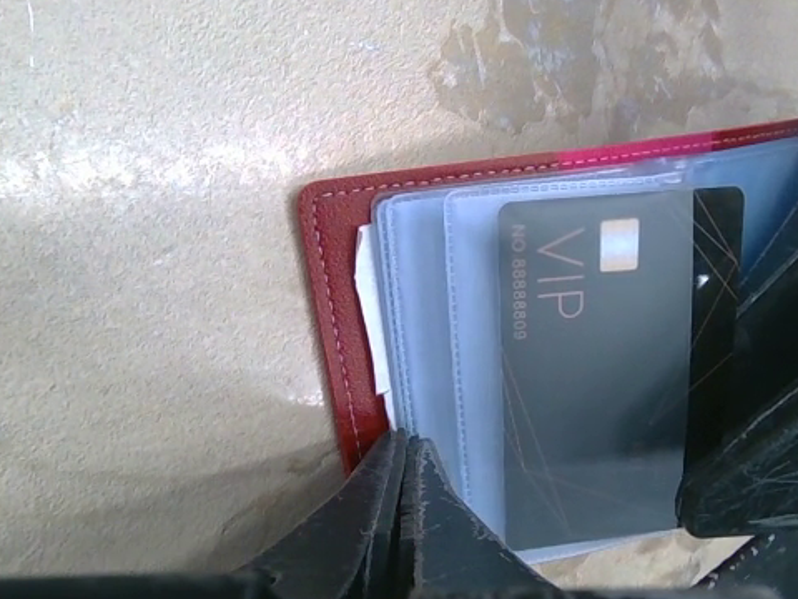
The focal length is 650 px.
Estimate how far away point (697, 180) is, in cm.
13.9
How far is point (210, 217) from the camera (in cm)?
12.4
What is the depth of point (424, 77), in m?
0.150
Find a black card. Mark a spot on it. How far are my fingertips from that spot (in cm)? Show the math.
Where the fingertips would meet: at (405, 450), depth ≈ 14.8 cm
Black card: at (597, 356), depth ≈ 14.5 cm
Forward = object depth − fingertip depth = 14.5 − 14.8 = -0.3 cm
Right of the fingertips ≈ 4.3 cm
Down from the fingertips ≈ -2.1 cm
Total distance = √(forward² + right² + down²) = √((-0.3)² + 4.3² + (-2.1)²) = 4.8 cm
